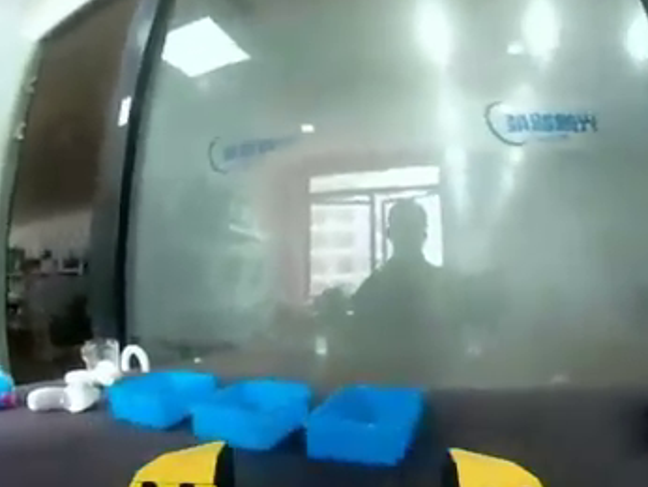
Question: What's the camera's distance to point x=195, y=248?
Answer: Estimated at 0.939 meters.

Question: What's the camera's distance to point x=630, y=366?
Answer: Estimated at 0.582 meters.

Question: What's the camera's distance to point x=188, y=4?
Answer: Estimated at 1.066 meters.

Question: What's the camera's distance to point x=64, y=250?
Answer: Estimated at 1.249 meters.

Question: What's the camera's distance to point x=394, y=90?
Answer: Estimated at 0.802 meters.

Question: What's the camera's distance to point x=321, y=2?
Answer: Estimated at 0.891 meters.

